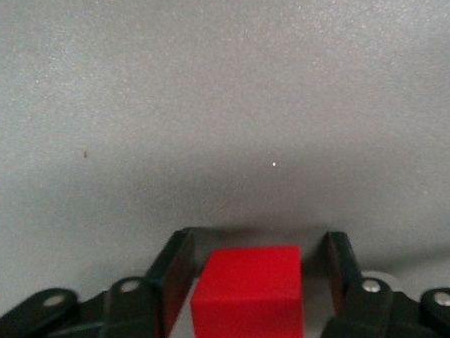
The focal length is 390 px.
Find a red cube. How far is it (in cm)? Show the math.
Location: (248, 293)
Edges: (191, 305), (301, 301)
Size in pixels = sqrt((301 - 191)^2 + (305 - 301)^2) = 110 px
True size: about 3.3 cm
Depth = focal length * true size / size in pixels = 390 * 3.3 / 110 = 11.7 cm
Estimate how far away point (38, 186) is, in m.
0.152
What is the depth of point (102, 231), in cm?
15.3
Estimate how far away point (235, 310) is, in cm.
11.4
